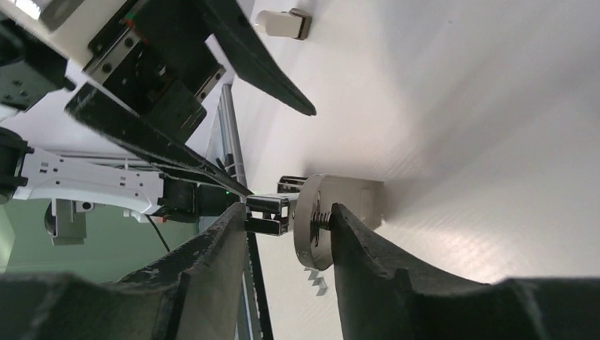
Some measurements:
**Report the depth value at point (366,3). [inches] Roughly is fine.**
11 in or so.

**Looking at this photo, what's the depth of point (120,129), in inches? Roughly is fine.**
8 in from the camera.

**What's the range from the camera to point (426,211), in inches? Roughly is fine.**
Its depth is about 9 in.

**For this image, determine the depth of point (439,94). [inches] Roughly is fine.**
Maybe 8 in.

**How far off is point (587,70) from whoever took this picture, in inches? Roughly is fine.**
Maybe 6 in.

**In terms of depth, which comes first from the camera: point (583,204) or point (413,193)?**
I'd say point (583,204).

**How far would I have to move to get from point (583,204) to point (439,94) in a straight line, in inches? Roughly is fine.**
Around 4 in, point to point.

